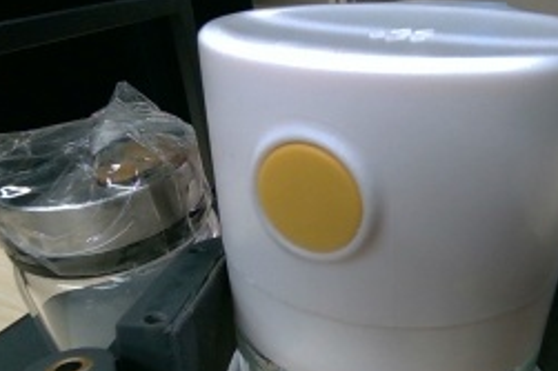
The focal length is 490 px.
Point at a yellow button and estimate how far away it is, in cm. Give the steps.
Location: (307, 185)
Edge pixels: (268, 156), (351, 239)
Apparent size = √((351 − 268)² + (239 − 156)²) = 117 px
Physical size ≈ 1.2 cm
Distance = focal length × physical size ÷ apparent size = 490 × 1.2 ÷ 117 = 5.0 cm
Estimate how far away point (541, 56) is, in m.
0.04
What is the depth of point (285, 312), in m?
0.06
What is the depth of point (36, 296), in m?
0.13
